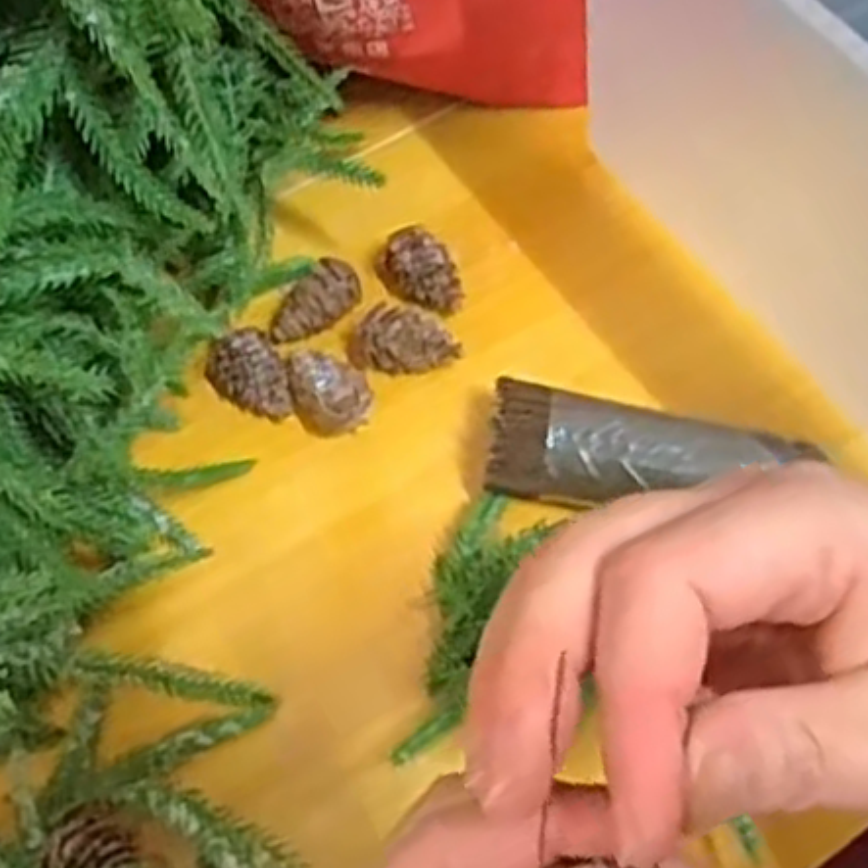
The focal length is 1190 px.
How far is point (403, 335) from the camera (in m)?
0.41
